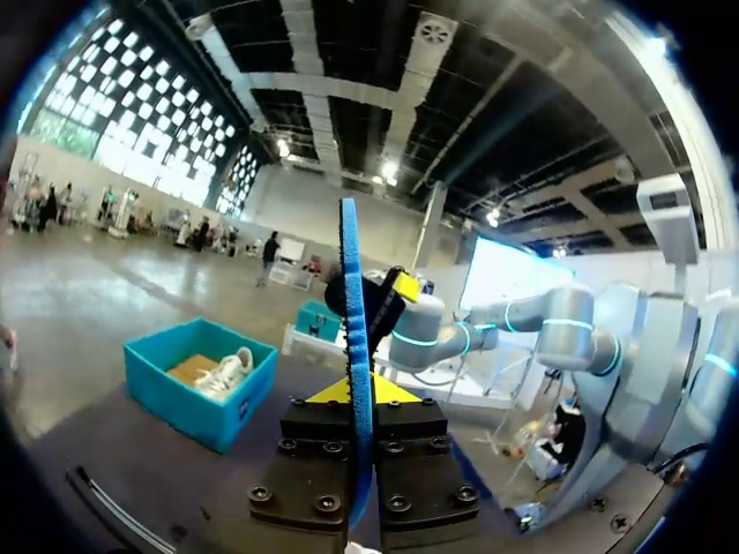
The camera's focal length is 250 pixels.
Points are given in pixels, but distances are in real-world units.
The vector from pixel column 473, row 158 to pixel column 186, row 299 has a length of 7.07 m.
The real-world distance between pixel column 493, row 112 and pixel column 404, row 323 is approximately 5.90 m.
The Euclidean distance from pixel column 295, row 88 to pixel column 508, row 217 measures 7.86 m.
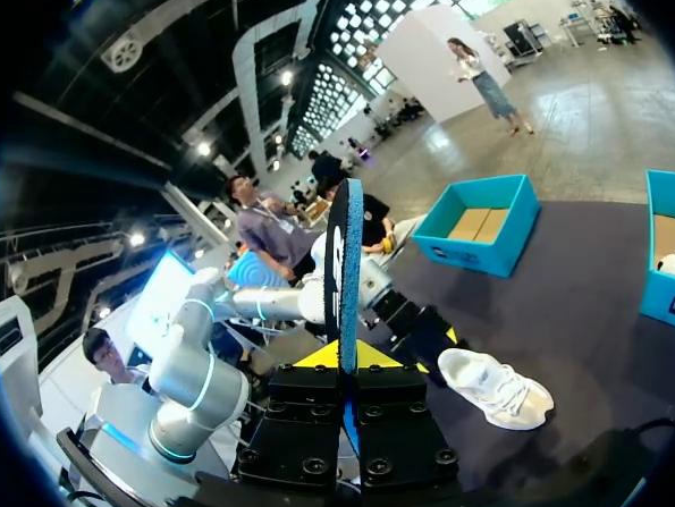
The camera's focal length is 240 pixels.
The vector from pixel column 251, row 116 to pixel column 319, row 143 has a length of 2.38 m.
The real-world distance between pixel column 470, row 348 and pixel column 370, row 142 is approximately 7.64 m.
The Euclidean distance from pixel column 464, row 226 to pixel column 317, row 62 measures 7.50 m.
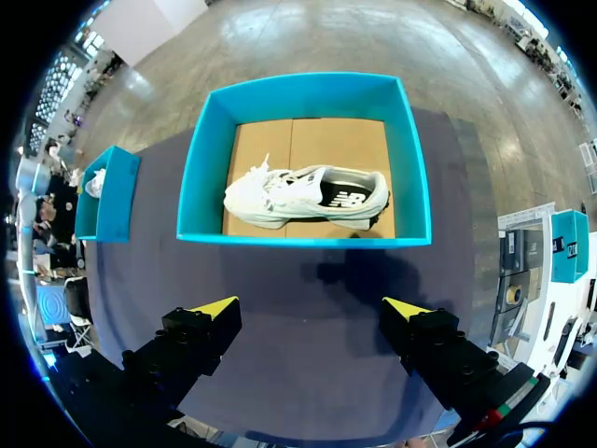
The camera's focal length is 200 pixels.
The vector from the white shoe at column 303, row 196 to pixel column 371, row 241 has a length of 0.11 m.
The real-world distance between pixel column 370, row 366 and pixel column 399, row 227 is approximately 0.30 m.
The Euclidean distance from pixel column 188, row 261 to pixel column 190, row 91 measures 2.23 m.
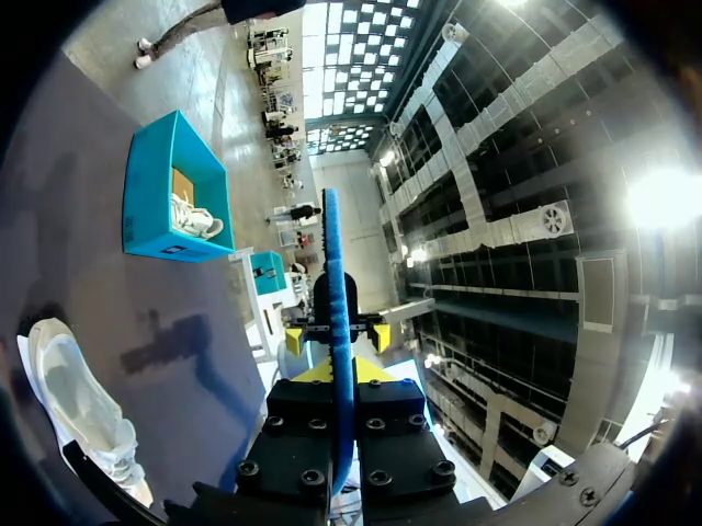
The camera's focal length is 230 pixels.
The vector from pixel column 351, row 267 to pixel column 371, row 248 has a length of 1.08 m.
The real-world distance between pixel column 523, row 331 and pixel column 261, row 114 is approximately 10.54 m.
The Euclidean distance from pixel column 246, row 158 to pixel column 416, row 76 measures 6.59 m.
